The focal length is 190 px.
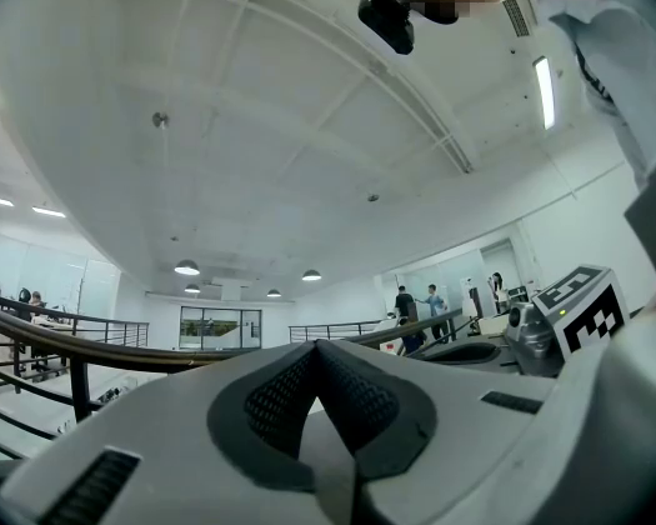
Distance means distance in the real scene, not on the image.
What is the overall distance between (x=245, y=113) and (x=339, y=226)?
3517 millimetres

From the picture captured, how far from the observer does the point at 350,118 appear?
2.188 m

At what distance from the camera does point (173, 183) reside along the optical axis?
8.817 feet

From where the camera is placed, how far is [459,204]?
337.1 cm

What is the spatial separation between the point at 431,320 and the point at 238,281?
626.5cm

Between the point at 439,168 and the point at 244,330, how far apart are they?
23.178ft

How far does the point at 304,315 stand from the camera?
20.350 ft

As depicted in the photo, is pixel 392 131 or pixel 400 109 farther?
pixel 392 131

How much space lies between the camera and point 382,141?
8.578 ft

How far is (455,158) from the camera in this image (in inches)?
107.54

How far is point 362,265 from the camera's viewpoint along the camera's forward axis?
5053mm

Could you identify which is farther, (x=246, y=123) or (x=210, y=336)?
(x=210, y=336)

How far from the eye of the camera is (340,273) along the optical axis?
18.234 feet

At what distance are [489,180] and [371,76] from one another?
3.095 metres

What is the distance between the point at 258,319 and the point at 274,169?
16.480 feet

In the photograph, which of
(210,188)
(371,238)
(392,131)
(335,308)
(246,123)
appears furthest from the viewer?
(335,308)

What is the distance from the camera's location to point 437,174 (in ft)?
11.128

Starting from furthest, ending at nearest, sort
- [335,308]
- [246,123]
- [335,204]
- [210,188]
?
[335,308], [335,204], [210,188], [246,123]

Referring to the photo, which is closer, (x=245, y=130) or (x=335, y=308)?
(x=245, y=130)

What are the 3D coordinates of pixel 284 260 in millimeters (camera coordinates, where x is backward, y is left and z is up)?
(-6485, 1529, 57)

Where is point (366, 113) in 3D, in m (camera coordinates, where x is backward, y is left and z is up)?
(-2.126, -0.552, 2.053)

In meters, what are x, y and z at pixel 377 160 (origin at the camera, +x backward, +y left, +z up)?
(-3.004, -0.898, 1.794)

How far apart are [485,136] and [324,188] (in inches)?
124.81
